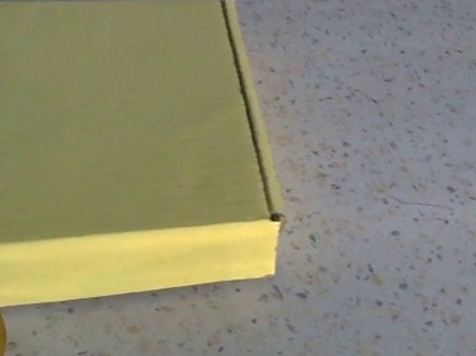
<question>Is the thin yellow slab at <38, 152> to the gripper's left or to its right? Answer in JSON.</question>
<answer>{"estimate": "left"}</answer>
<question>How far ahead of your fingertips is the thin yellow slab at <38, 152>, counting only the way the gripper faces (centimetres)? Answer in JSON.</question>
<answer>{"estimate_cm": 8.7}</answer>
